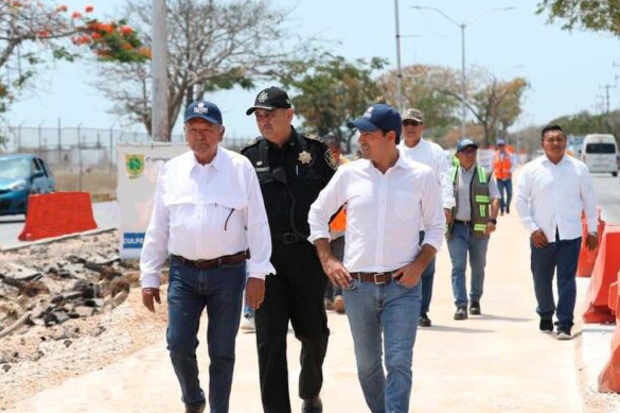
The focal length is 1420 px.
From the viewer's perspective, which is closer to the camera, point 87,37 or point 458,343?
point 458,343

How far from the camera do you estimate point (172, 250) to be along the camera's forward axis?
24.8ft

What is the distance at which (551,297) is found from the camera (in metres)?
12.2

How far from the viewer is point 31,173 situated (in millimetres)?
33889

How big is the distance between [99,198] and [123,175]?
32420mm

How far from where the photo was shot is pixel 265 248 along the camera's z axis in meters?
7.49

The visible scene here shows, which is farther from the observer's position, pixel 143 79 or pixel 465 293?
pixel 143 79

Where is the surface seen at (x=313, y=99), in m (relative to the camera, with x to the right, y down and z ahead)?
(0.16, -5.44, 72.26)

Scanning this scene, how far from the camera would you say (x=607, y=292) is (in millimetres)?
12107

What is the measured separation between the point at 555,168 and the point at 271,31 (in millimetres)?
36216

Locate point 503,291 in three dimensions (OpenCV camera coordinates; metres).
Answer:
(2.13, 0.94, 15.81)

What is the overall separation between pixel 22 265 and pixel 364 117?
13585 millimetres

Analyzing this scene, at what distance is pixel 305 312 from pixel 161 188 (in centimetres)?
108

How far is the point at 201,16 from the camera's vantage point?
47.8 meters

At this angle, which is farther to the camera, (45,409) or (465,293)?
(465,293)

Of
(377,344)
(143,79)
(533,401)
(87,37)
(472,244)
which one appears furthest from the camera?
(143,79)

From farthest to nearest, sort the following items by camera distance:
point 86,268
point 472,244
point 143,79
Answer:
point 143,79 → point 86,268 → point 472,244

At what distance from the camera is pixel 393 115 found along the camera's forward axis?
7.25 m

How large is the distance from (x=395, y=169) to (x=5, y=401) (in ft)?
10.6

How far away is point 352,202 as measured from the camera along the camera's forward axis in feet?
24.1

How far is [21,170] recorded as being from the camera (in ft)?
111

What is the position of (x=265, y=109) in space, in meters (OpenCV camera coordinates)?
(-0.25, -0.53, 7.82)

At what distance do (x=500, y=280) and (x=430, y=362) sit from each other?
6.75 m
